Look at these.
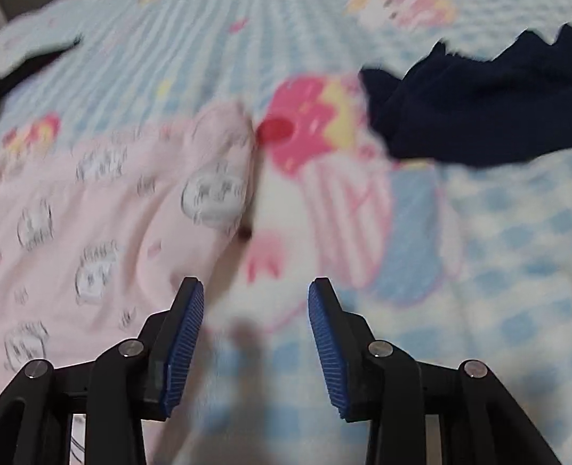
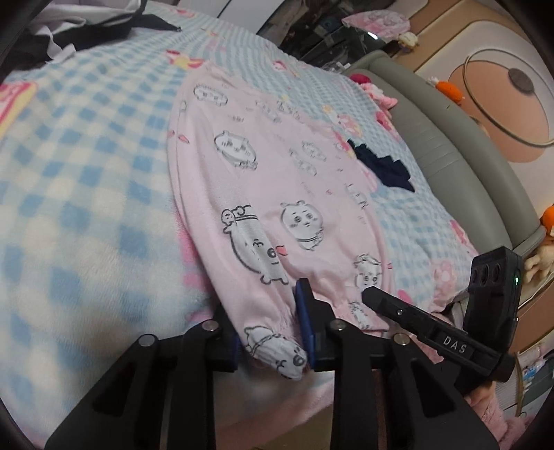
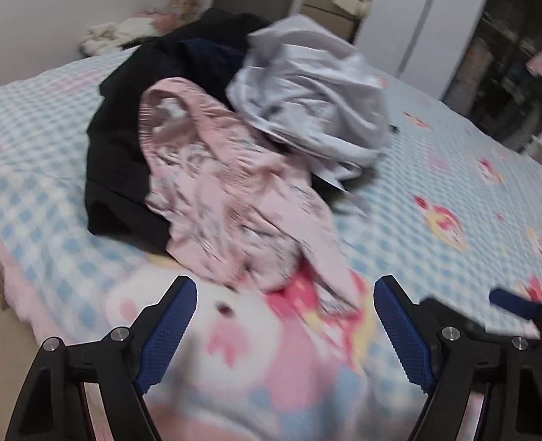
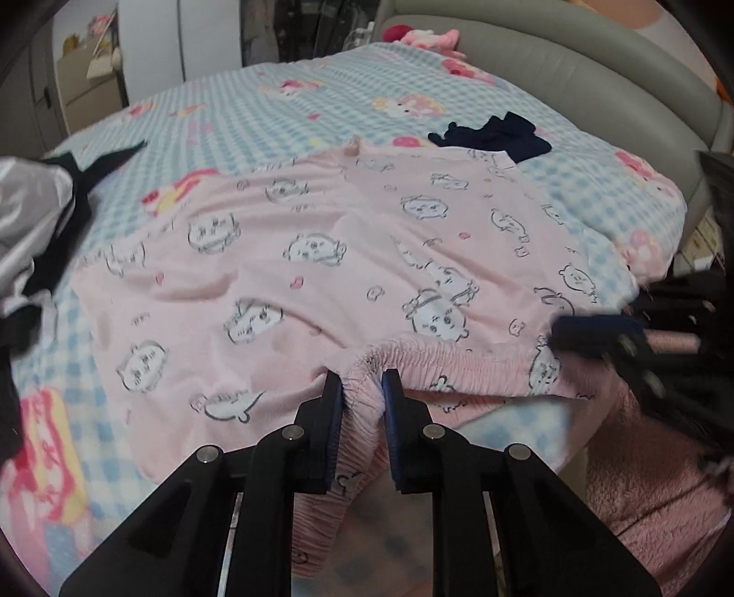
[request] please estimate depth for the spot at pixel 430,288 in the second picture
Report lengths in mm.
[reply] Somewhere near 278 mm.
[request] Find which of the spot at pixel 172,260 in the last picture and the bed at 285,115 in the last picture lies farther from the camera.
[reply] The bed at 285,115 in the last picture, it's more distant.
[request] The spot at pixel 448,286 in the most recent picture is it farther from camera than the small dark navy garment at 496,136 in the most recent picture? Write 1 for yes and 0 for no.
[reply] 0
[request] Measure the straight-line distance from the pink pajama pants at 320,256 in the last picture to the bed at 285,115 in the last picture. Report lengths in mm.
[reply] approx 436 mm
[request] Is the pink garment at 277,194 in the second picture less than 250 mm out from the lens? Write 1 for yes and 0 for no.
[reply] 1
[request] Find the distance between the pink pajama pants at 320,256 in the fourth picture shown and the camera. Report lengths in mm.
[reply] Its depth is about 204 mm.
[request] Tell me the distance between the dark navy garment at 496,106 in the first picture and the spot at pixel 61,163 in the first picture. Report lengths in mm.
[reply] Estimated: 351 mm.
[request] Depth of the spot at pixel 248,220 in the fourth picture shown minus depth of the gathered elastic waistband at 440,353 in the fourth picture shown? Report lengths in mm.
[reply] The spot at pixel 248,220 in the fourth picture shown sits 70 mm further back.
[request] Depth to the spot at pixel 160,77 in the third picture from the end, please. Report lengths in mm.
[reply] Close to 171 mm.
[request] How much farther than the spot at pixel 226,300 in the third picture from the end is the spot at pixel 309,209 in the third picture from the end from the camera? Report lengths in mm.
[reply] Something like 84 mm.
